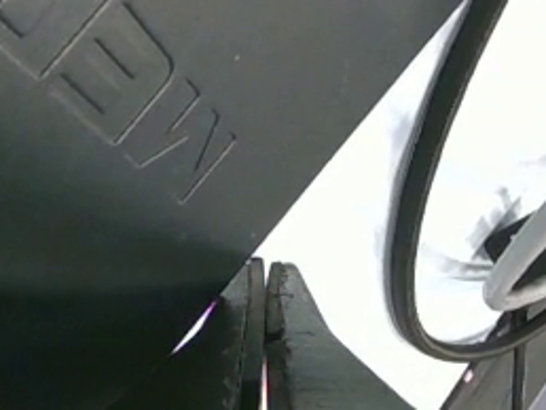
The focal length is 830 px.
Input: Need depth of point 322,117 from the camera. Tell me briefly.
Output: The depth at point 322,117 is 143 mm.
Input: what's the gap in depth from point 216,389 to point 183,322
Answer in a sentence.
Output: Relative to the camera, point 183,322 is deeper than point 216,389 by 53 mm.
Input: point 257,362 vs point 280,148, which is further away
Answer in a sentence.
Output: Of point 257,362 and point 280,148, the camera is farther from point 280,148.
